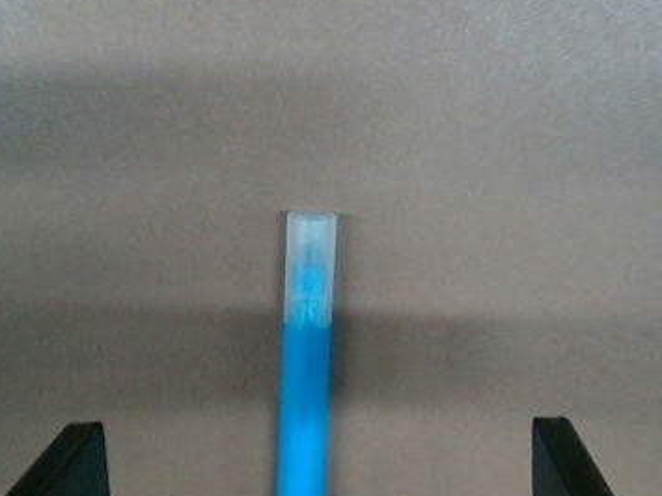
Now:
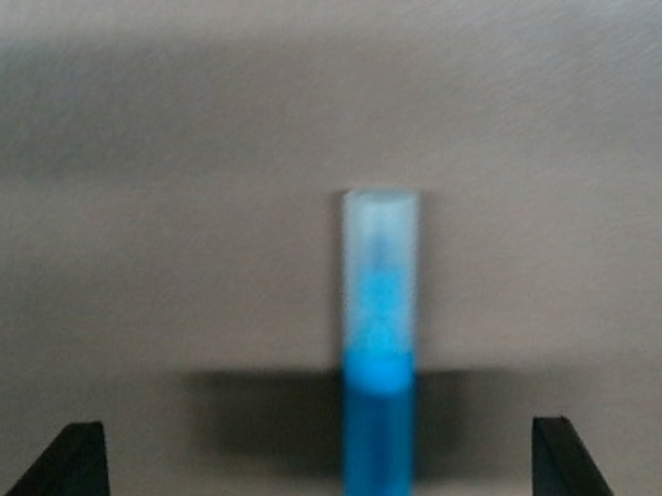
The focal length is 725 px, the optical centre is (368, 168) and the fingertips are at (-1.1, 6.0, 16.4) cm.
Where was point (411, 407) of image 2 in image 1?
[330, 363]
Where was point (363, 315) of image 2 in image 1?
[296, 299]
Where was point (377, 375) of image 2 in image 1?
[306, 341]
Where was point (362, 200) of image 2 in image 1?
[299, 218]
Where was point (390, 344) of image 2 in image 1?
[315, 319]
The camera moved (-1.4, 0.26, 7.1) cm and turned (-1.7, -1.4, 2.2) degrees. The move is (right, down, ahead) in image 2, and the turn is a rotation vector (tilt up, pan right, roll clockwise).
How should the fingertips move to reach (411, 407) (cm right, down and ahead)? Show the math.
In image 1: (330, 363)
Lens distortion: small
With the camera's turn undone = (330, 363) rotated by (1.7, 1.4, -2.2) degrees = (355, 341)
Shift in y = 341 - 407 = -66 px
Pixels from centre = 341 - 168 = 173 px
Depth = (focal length · move down - pixels from centre · move ahead) / shift = (725 · 0.26 - 173 · 7.1) / (-66) = (188.5 - 1228.3) / (-66) = -1039.8 / (-66) = 15.8 cm
Right of the camera = (x - centre x) · depth / focal length = (411 - 368) · 15.8 / 725 = 0.9 cm
Down from the camera = (y - centre y) · depth / focal length = (407 - 168) · 15.8 / 725 = 5.2 cm
From the fingertips = (right, down, depth) - fingertips = (0.9, 5.2, 15.8) - (-1.1, 6.0, 16.4) = (2.0, -0.8, -0.6) cm
Is that point where the fingertips would close? maybe
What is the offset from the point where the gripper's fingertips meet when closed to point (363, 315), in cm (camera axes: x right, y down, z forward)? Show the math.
In image 1: (296, 299)
Lens distortion: small
With the camera's turn undone = (296, 299) rotated by (1.7, 1.4, -2.2) degrees = (319, 279)
Shift in x = 319 - 363 = -44 px
Pixels from centre = 319 - 368 = -49 px
Depth = (focal length · move right - pixels from centre · move ahead) / shift = (725 · (-1.4) - (-49) · 7.1) / (-44) = (-1015 - (-347.9)) / (-44) = -667.1 / (-44) = 15.2 cm
Right of the camera = (x - centre x) · depth / focal length = (363 - 368) · 15.2 / 725 = -0.1 cm
Down from the camera = (y - centre y) · depth / focal length = (315 - 168) · 15.2 / 725 = 3.1 cm
From the fingertips = (right, down, depth) - fingertips = (-0.1, 3.1, 15.2) - (-1.1, 6.0, 16.4) = (1.0, -2.9, -1.2) cm
Is that point where the fingertips would close? no
